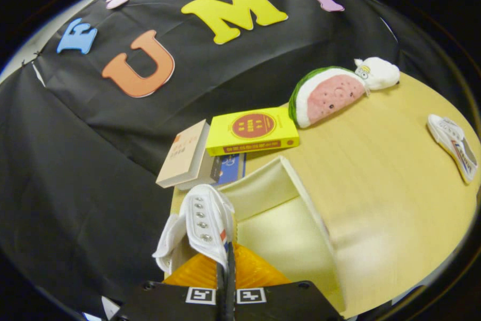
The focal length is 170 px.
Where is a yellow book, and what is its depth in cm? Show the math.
Location: (260, 129)
Edge pixels: (208, 136), (295, 125)
Apparent span = √((295 − 208)² + (136 − 125)²) = 88 px
Real span ≈ 26.4 cm
Depth = focal length × real span / apparent span = 170 × 26.4 / 88 = 51.0 cm
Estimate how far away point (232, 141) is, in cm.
48.0
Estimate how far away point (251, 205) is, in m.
0.350
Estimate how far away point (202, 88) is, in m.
0.637
